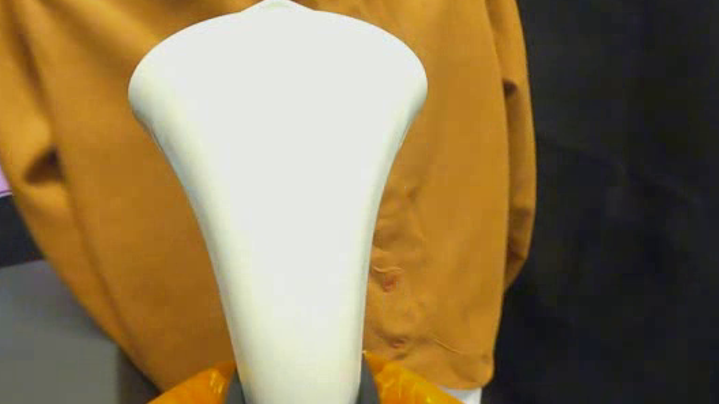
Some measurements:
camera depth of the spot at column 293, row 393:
10.7 cm.
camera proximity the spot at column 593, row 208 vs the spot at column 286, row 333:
The spot at column 286, row 333.
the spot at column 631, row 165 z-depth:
60.3 cm.
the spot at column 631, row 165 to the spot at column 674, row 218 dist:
12.0 cm.
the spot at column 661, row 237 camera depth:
58.5 cm.
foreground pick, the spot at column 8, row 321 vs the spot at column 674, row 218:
The spot at column 8, row 321.
